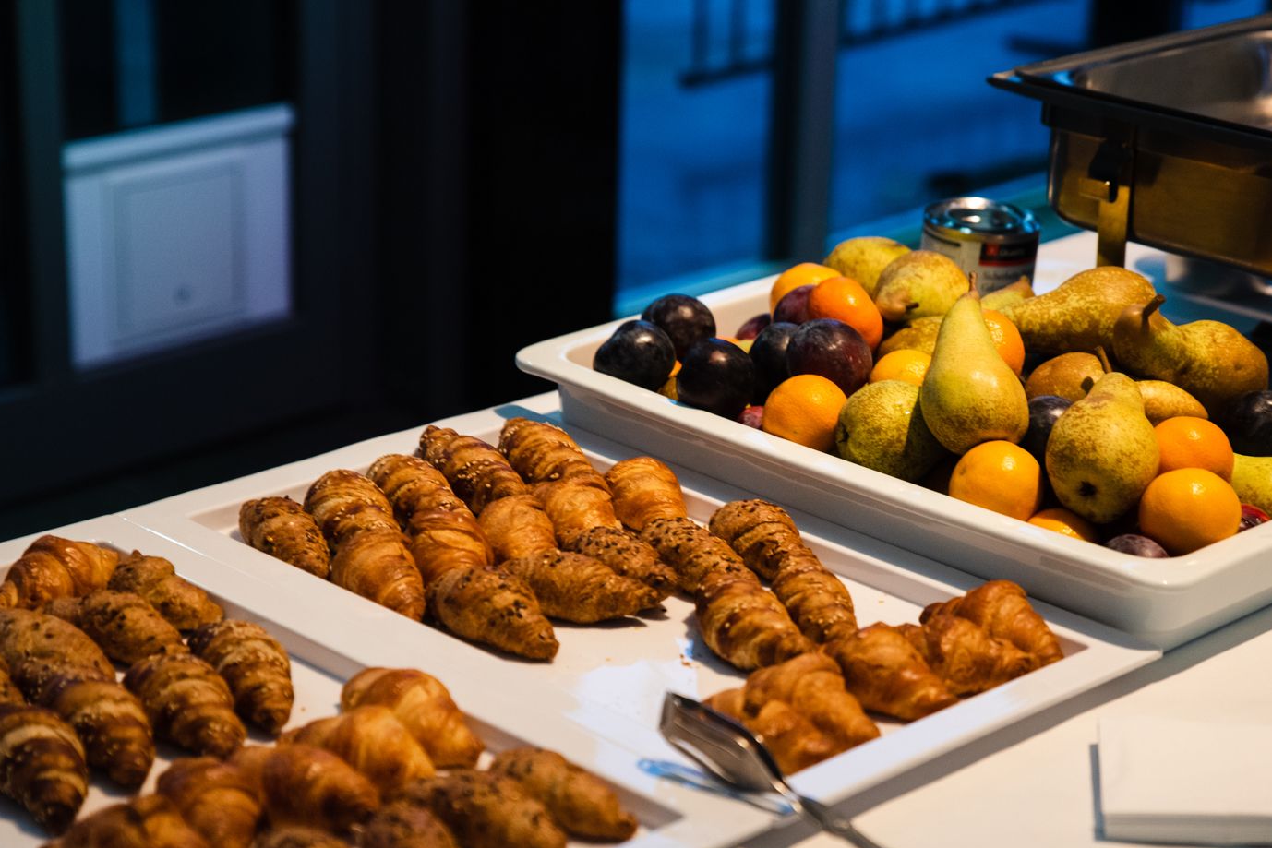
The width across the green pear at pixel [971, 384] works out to 6 centimetres.
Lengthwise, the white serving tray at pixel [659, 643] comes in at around 60 centimetres.
